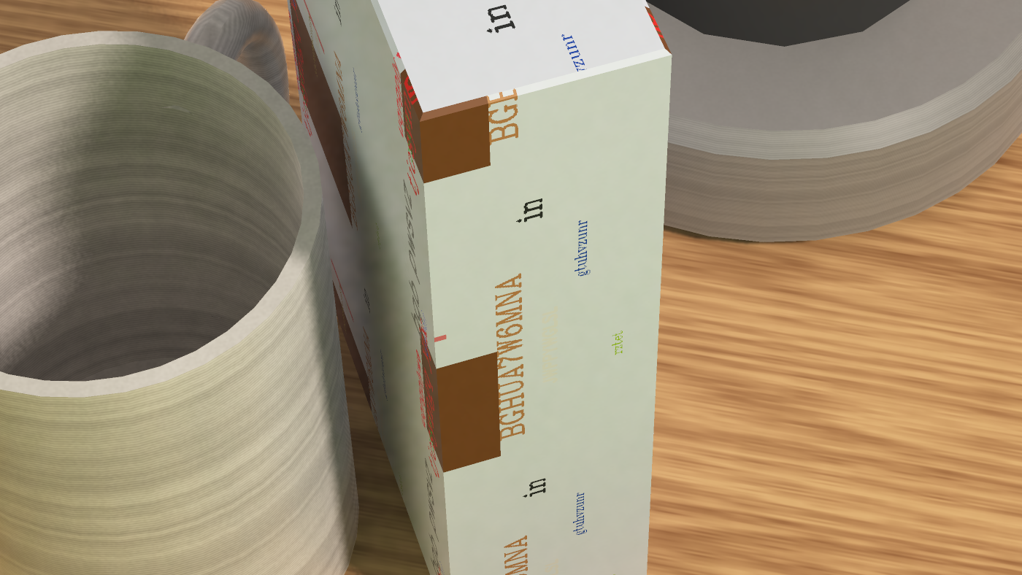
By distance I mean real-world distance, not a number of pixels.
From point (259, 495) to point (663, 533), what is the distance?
9.2 centimetres

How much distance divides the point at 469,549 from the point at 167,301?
0.086m

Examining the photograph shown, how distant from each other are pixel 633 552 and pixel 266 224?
0.090 meters

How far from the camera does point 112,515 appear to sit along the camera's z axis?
45.6 centimetres

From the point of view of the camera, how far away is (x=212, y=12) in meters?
0.491

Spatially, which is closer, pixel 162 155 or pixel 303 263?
pixel 303 263

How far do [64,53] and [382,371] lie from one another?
0.085 meters

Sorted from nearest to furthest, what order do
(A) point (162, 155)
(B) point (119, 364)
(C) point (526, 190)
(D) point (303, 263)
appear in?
(C) point (526, 190) < (D) point (303, 263) < (A) point (162, 155) < (B) point (119, 364)

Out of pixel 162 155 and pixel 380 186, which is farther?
pixel 162 155

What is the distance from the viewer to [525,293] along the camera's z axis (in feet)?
1.407

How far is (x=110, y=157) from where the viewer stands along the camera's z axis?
1.622ft

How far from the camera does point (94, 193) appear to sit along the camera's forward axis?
1.646 feet

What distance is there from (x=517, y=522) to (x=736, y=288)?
0.317ft

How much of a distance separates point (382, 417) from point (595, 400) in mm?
77

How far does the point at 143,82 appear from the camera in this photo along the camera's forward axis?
477 millimetres

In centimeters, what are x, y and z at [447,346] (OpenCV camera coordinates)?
(-1.0, 0.9, 43.3)

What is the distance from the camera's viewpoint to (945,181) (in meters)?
0.561

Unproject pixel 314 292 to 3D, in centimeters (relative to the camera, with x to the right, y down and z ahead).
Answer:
(-3.2, 0.1, 45.1)

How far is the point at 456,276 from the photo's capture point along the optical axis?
16.51 inches

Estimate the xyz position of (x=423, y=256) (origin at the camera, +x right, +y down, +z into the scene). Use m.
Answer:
(-0.013, -0.005, 0.419)

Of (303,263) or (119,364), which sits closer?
(303,263)

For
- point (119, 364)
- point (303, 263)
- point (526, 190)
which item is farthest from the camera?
point (119, 364)

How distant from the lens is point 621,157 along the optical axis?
409mm
